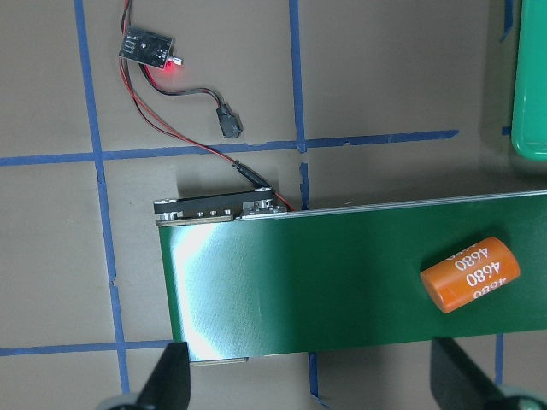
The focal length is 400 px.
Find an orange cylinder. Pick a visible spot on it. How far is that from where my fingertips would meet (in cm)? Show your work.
Where the fingertips would meet: at (306, 348), depth ≈ 16.0 cm
Orange cylinder: at (473, 272), depth ≈ 40.4 cm
Forward = object depth - fingertip depth = 40.4 - 16.0 = 24.4 cm
Right of the fingertips ≈ 18.9 cm
Down from the fingertips ≈ 1.2 cm
Straight-line distance = sqrt(forward^2 + right^2 + down^2) = sqrt(24.4^2 + 18.9^2 + 1.2^2) = 30.9 cm
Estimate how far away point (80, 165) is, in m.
0.470
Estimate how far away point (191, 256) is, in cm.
41.2
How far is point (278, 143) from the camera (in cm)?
46.9
